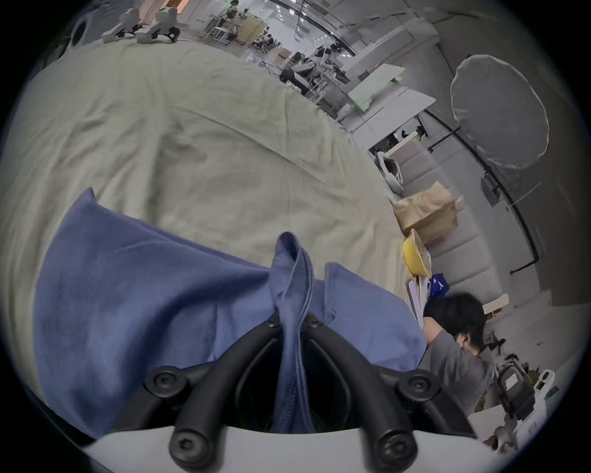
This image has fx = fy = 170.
Input: which is nearer, the spot at pixel (406, 164) or the spot at pixel (219, 200)
Answer in a sentence.
Output: The spot at pixel (219, 200) is nearer the lens.
Input: Estimate the true distance between the spot at pixel (406, 164) and the spot at pixel (342, 364). Measure in mm. Tell me briefly.
Output: Estimated: 1105 millimeters.
Input: Find which of the spot at pixel (270, 336) and the spot at pixel (189, 171) lies farther from the camera. Tell me briefly.
Output: The spot at pixel (189, 171), I'd say.
Input: How far into the scene is the spot at pixel (254, 333), counting from the camera? Measure in mm. Answer in a sentence.
Output: Its depth is about 75 millimeters.
Input: Compute the depth of the spot at pixel (342, 364) in camera coordinates. Measure in mm. Tell me briefly.
Output: Estimated at 55 millimeters.
